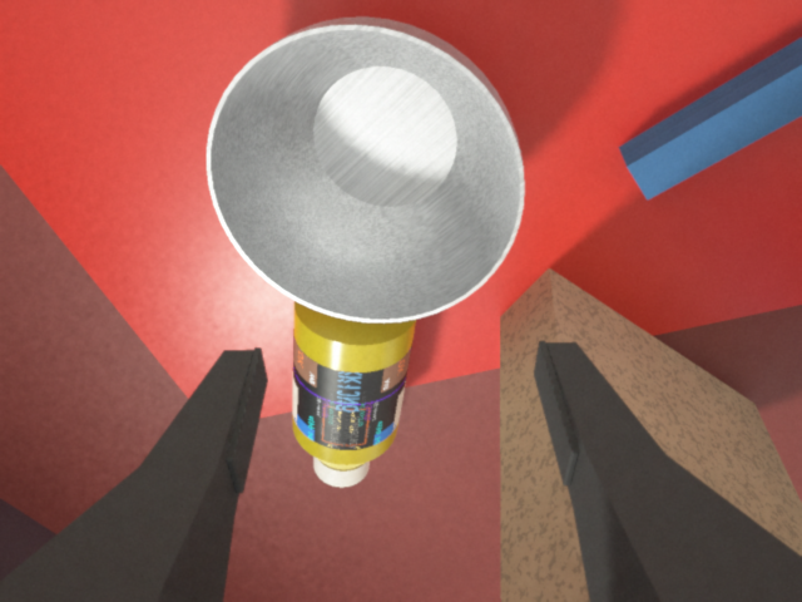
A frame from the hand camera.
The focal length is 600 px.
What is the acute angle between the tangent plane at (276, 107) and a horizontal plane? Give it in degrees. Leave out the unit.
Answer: 52
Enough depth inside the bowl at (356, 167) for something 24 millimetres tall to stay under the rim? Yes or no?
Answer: Yes
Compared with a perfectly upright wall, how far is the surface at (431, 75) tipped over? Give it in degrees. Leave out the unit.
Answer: 49
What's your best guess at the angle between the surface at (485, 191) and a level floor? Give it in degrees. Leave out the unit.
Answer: 56
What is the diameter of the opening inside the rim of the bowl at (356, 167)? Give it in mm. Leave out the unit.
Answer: 104
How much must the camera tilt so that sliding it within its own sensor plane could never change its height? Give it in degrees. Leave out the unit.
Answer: 37
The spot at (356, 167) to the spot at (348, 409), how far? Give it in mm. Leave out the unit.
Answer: 103
